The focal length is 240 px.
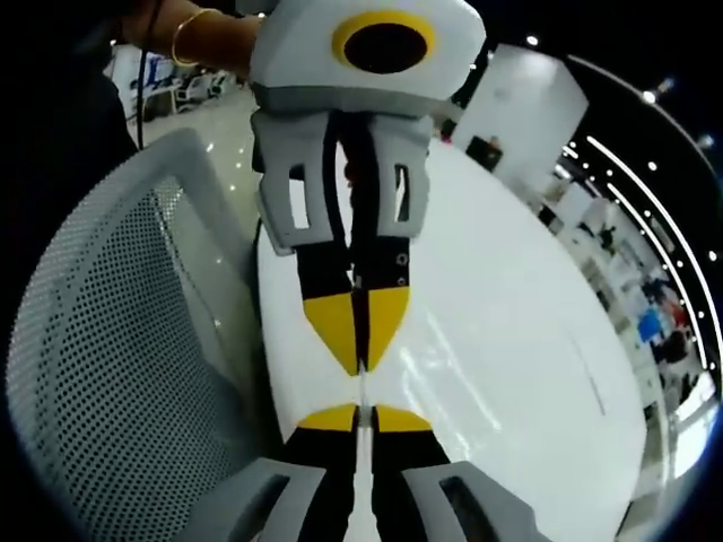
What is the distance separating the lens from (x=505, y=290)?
38.1 centimetres

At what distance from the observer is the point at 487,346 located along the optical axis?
11.05 inches

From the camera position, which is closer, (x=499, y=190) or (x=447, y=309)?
(x=447, y=309)

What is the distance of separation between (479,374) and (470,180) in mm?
842

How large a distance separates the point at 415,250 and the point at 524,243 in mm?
480

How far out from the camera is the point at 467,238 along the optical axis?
450 mm

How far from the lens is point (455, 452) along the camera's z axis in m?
0.18

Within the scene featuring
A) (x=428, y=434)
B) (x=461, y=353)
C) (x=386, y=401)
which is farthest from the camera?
(x=461, y=353)

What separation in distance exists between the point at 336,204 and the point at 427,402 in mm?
197

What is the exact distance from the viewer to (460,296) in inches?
12.80

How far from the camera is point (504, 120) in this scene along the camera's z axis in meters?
1.64

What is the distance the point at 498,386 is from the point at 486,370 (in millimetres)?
28

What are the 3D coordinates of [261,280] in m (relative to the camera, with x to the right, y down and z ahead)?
(-0.105, -0.008, 0.237)

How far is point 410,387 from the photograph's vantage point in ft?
0.70

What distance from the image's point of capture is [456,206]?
0.55 meters

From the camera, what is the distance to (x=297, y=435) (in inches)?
2.87

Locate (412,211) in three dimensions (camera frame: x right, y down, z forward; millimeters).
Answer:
(24, -36, 106)

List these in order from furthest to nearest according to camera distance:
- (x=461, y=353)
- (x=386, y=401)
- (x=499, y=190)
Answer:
(x=499, y=190) → (x=461, y=353) → (x=386, y=401)

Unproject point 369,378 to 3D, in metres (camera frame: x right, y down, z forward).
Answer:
(0.007, 0.083, 0.209)

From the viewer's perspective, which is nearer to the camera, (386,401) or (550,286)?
(386,401)

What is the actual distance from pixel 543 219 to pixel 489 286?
2.37 m

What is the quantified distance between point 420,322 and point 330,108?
0.24 metres

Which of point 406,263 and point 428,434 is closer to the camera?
point 428,434
